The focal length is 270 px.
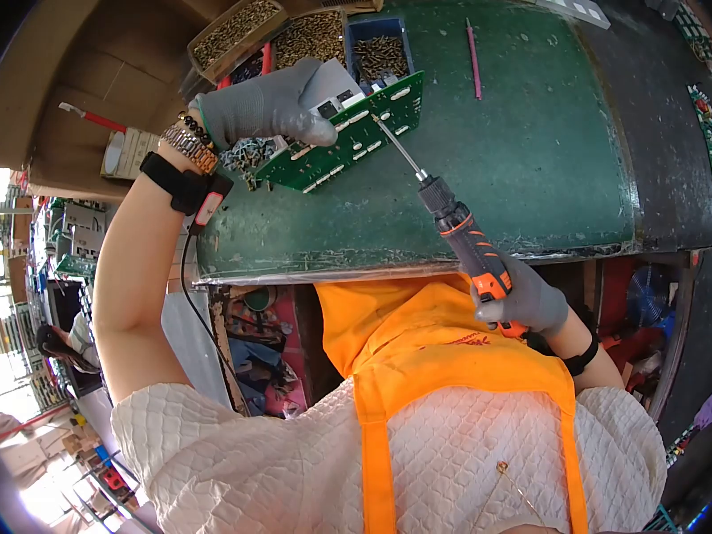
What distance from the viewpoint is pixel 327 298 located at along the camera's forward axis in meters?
0.55

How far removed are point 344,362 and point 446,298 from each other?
9.37 inches

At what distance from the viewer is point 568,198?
311mm

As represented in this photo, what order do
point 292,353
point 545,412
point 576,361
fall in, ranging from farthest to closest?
point 292,353 > point 576,361 > point 545,412

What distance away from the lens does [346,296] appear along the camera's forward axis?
1.753 feet

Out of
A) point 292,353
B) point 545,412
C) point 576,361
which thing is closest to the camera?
point 545,412

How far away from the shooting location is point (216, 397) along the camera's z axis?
0.48 metres

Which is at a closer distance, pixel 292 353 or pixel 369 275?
pixel 369 275

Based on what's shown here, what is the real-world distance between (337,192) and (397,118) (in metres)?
0.14

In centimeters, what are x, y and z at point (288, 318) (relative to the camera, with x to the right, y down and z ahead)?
(-21.8, 16.6, 85.3)

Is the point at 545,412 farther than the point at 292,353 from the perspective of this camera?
No

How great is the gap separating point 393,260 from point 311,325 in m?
0.59

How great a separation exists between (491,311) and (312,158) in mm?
256

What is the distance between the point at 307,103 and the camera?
24.4 cm

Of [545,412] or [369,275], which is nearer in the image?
[545,412]

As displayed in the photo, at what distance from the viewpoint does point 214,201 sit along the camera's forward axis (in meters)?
0.25

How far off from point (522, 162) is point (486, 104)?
4.16 inches

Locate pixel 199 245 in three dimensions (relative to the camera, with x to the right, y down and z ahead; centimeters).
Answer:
(-29.1, -3.7, 44.7)

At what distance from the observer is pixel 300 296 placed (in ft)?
2.84

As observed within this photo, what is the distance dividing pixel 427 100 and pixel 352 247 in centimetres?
25.3

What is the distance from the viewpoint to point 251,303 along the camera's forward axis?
725mm

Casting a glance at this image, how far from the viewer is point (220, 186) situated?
25.1 centimetres

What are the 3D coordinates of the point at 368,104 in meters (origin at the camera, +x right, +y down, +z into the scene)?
(0.010, -0.152, 0.224)
